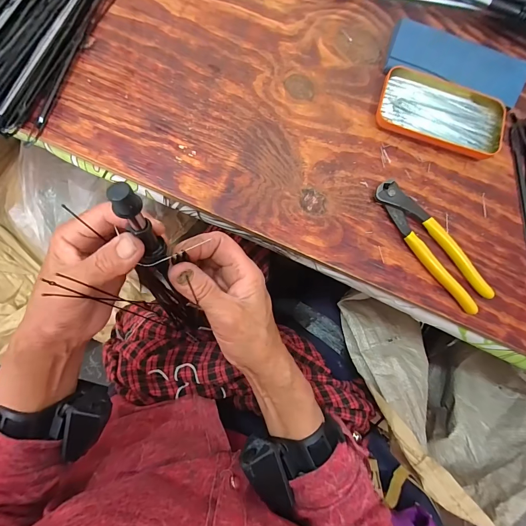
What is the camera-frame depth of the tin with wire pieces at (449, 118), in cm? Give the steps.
Opposite edges: (380, 93), (503, 133)
Real size across the line of sight ~ 14.9 cm
Size in the image = sqrt((503 - 380)**2 + (133 - 93)**2) = 129 px
Focal length ~ 310 px
Distance from the camera = focal length * real size / size in the image = 310 * 14.9 / 129 = 35.8 cm
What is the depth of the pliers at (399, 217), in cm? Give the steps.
Opposite edges: (376, 188), (478, 310)
Real size across the line of sight ~ 17.2 cm
Size in the image = sqrt((478 - 376)**2 + (310 - 188)**2) = 159 px
Distance from the camera = focal length * real size / size in the image = 310 * 17.2 / 159 = 33.5 cm
